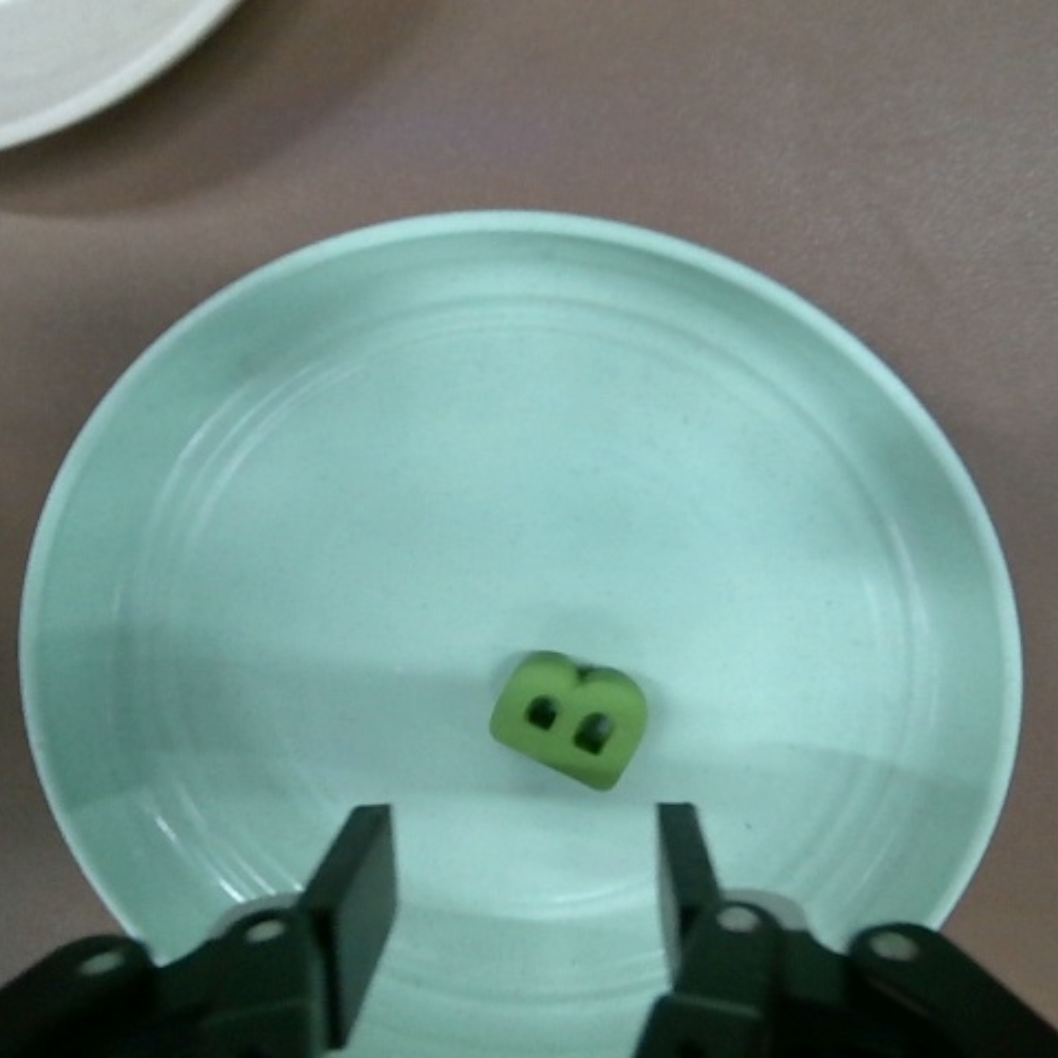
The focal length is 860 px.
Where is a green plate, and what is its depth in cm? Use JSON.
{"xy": [311, 441], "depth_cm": 17.6}
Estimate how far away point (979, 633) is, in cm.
16.5
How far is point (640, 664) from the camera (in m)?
0.190
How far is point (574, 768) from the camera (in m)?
0.183
